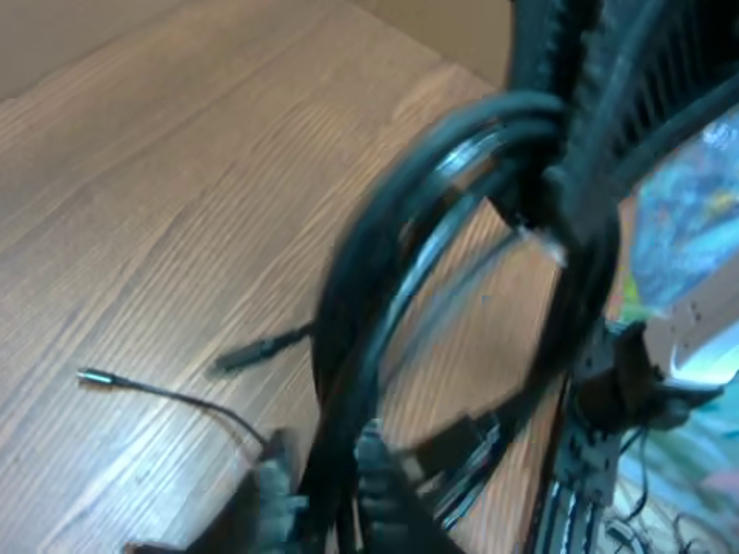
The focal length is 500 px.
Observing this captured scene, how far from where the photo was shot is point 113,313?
470mm

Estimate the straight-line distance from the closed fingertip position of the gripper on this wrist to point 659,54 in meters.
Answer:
0.099

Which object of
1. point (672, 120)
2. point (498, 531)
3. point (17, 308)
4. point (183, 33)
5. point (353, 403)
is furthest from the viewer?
point (183, 33)

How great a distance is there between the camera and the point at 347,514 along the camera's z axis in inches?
3.34

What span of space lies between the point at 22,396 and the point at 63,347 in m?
0.053

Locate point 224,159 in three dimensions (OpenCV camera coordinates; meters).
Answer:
(-0.185, -0.149, 0.623)

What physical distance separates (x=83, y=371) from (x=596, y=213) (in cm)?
45.9

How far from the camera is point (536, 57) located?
10.4cm

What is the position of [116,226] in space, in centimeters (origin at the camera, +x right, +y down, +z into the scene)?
(-27.3, -5.4, 52.0)

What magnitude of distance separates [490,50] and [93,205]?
2.355 feet

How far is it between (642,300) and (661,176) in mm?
313

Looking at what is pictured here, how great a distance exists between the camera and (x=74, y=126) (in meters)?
0.571

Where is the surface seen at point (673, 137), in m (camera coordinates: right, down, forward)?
(0.065, -0.030, 0.111)

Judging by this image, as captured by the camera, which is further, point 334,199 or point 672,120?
point 334,199

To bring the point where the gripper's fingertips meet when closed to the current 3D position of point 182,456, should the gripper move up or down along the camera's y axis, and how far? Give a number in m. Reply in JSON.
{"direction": "down", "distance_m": 0.123}

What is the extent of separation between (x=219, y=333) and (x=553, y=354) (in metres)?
0.400

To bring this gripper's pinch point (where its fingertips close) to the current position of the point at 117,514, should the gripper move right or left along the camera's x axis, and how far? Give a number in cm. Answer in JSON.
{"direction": "left", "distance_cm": 19.5}

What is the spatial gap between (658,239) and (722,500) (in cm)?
91.2

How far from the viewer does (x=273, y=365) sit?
1.637 feet

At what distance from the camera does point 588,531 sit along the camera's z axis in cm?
49.9

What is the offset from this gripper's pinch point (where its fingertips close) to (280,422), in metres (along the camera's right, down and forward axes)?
(-0.077, 0.104, 0.376)

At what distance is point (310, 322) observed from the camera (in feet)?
1.772

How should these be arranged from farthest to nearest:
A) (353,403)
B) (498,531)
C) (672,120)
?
(498,531) → (672,120) → (353,403)

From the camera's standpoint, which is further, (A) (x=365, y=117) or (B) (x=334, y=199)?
(A) (x=365, y=117)

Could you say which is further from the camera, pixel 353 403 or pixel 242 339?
pixel 242 339

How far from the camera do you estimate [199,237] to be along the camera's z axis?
54.9cm

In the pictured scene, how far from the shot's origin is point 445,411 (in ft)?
1.769
